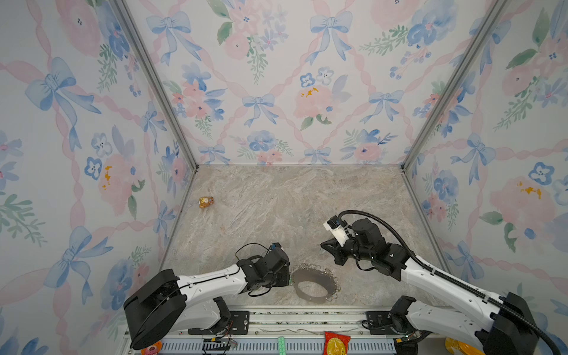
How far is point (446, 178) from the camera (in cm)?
96.0
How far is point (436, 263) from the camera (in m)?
0.901
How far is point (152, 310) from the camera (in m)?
0.415
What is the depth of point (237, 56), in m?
0.837
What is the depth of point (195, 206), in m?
1.063
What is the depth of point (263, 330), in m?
0.745
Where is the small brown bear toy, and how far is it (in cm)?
(203, 202), 104.0 cm
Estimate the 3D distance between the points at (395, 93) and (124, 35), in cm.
104.4
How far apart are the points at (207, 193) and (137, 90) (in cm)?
51.3
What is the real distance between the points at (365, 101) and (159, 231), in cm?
106.0
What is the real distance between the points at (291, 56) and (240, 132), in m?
0.424
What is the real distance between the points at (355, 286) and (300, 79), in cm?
85.1
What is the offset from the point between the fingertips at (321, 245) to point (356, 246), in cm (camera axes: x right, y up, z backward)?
8.8, 2.6, 11.6
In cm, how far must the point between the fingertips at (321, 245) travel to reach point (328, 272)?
15.5
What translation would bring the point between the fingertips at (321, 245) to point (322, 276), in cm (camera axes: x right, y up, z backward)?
1.9, -14.0, -7.7
